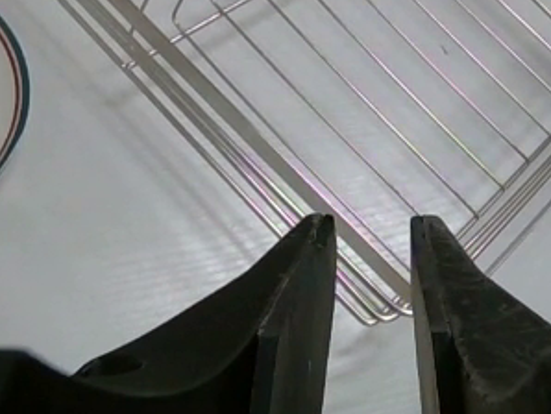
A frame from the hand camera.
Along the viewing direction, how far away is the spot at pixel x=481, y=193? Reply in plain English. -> In this image, the depth of the spot at pixel x=481, y=193 is roughly 453 mm.
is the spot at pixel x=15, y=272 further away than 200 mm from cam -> yes
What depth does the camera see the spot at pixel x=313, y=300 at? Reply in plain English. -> The spot at pixel x=313, y=300 lies at roughly 125 mm from the camera.
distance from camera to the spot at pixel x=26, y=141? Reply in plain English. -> The distance from the camera to the spot at pixel x=26, y=141 is 404 mm.
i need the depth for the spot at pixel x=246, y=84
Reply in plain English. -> Seen from the camera, the spot at pixel x=246, y=84 lies at a depth of 449 mm.
